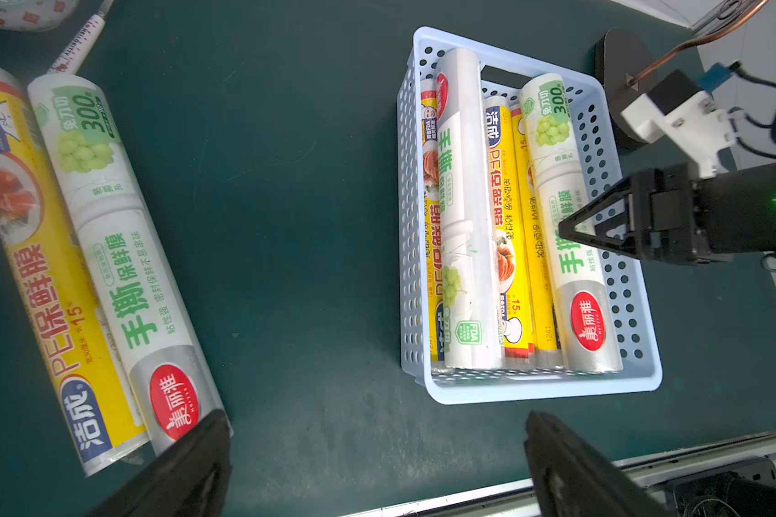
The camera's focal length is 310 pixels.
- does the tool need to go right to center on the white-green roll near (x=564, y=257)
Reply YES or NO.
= YES
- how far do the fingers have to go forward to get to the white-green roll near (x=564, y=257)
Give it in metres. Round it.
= 0.21
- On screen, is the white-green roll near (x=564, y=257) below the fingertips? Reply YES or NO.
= NO
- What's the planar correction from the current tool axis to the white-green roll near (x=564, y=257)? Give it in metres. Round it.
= right: 0.18; down: 0.05
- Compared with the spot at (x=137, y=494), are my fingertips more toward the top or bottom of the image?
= top
